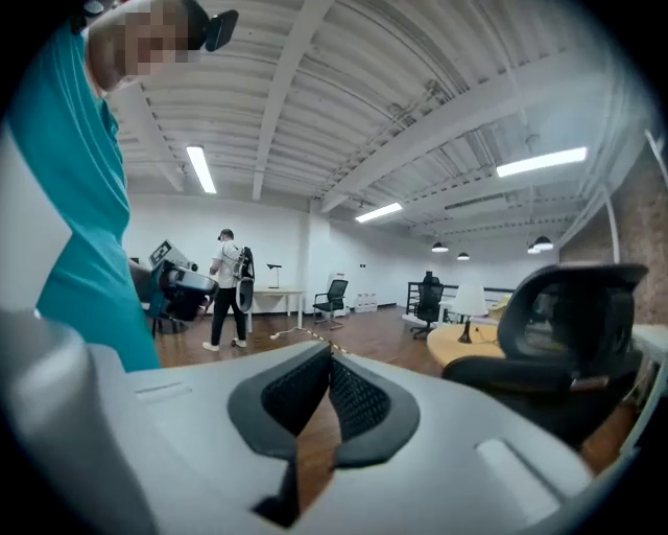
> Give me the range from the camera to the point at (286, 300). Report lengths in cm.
357 cm.
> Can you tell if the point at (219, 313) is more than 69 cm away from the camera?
Yes.
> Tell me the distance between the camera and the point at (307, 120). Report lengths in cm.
176 cm.
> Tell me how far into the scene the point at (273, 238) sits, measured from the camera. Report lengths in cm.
355 cm.
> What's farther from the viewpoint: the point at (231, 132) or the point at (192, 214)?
The point at (192, 214).
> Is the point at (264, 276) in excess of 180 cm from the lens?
Yes.
